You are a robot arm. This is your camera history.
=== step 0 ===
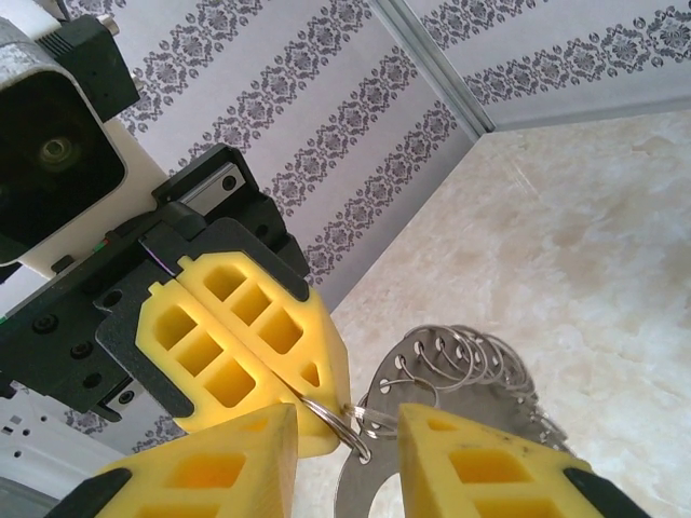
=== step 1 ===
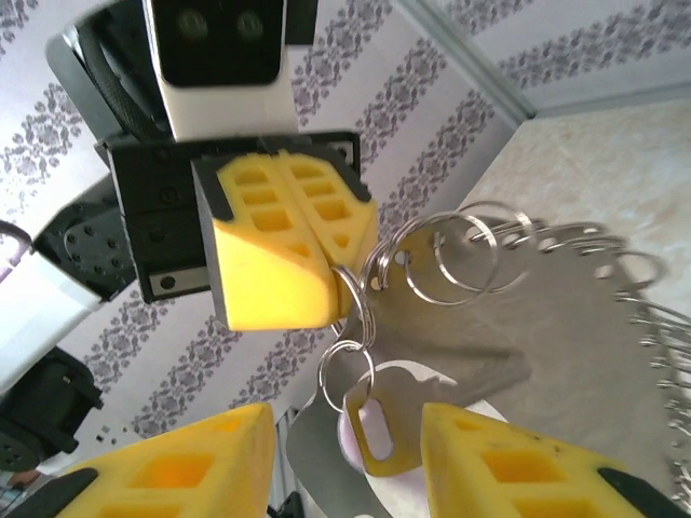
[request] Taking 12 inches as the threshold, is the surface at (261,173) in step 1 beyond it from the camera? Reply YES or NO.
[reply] NO
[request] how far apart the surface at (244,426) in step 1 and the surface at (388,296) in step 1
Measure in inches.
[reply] It comes to 2.7 inches.
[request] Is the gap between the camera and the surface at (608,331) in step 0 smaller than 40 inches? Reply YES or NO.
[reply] YES
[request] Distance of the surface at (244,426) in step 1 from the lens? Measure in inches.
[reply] Depth: 3.1 inches.
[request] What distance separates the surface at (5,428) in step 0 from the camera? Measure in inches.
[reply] I'd say 14.9 inches.
